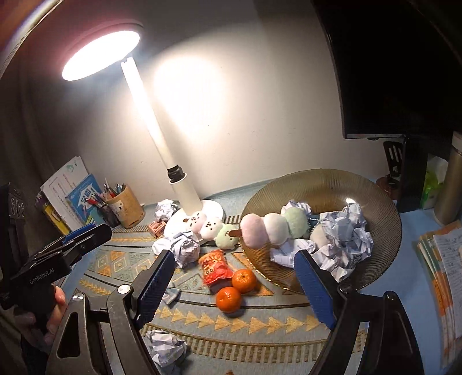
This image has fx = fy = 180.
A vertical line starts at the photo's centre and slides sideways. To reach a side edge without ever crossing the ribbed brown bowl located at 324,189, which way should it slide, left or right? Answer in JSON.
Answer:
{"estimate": "left"}
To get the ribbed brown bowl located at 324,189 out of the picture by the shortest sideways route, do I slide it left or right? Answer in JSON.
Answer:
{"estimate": "right"}
